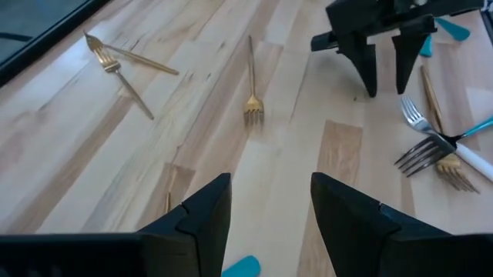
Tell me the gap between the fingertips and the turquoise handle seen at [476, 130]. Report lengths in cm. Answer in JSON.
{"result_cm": 32.6}
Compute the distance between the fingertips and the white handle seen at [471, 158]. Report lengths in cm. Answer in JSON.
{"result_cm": 28.5}
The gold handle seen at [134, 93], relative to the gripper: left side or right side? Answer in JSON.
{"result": "left"}
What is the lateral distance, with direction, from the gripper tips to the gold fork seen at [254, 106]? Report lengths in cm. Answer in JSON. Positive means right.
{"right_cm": -0.3}
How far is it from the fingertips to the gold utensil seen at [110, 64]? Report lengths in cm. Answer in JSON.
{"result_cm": 41.4}
